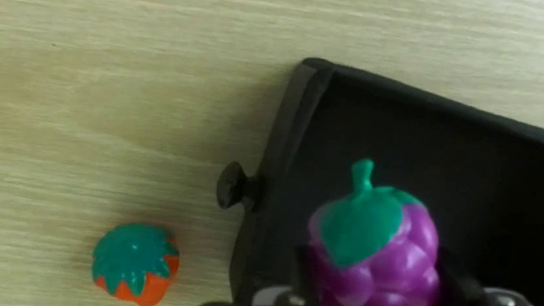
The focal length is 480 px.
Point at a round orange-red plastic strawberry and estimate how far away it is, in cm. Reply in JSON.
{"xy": [136, 263], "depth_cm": 24.1}
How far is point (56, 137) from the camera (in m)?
0.252
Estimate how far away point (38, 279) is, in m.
0.283
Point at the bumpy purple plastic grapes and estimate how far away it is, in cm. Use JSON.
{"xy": [392, 277], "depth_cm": 13.4}
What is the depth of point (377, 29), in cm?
24.3
